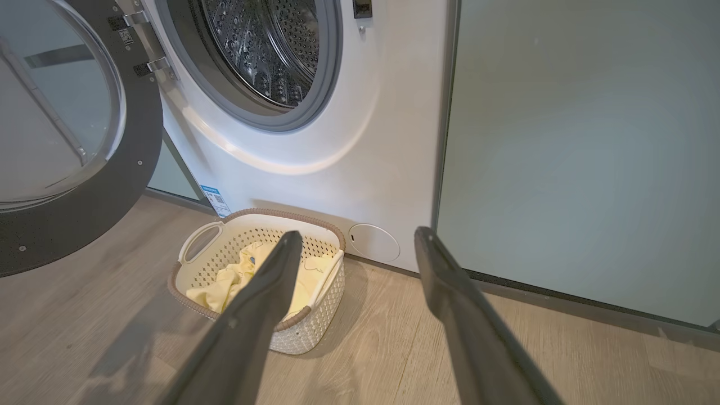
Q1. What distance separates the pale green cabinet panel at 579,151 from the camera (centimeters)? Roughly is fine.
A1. 30cm

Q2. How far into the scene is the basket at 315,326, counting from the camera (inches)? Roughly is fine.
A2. 18in

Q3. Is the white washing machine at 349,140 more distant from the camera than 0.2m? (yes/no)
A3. yes

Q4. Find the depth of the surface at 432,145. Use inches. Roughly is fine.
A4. 15in

